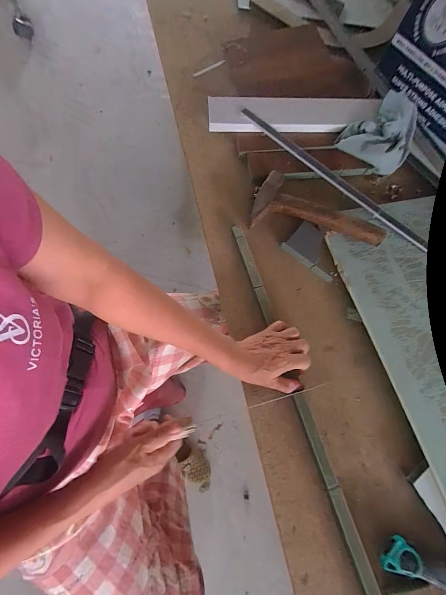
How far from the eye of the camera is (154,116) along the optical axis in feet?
4.443

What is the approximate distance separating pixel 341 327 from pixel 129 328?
335 millimetres

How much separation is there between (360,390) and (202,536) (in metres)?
0.771

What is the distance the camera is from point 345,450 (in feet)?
1.243

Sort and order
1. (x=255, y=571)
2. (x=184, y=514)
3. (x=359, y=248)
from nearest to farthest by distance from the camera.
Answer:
(x=359, y=248)
(x=184, y=514)
(x=255, y=571)

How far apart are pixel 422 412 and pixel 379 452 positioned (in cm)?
8.9

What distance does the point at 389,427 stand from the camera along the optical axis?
39.3cm

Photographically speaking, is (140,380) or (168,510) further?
(168,510)

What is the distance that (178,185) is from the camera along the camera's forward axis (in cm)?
116.7

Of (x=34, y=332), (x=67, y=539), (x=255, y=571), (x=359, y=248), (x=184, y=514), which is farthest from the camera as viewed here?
(x=255, y=571)

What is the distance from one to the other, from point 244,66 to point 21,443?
0.804 metres

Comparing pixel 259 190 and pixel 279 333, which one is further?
pixel 259 190

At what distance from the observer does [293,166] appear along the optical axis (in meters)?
0.529

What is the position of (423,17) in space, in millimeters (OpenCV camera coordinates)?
(435, -608, 563)

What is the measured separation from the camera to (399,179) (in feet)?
1.897

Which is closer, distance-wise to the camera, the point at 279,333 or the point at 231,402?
the point at 279,333

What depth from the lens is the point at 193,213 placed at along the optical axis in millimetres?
1165

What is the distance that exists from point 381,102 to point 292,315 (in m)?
0.508

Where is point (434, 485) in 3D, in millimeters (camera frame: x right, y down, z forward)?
(295, 262, 360)

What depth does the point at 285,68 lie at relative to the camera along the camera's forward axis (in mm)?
661

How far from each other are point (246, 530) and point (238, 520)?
0.120ft

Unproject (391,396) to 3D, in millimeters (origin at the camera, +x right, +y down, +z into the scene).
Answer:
(264, 154, 405)

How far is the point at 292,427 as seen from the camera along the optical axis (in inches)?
15.01
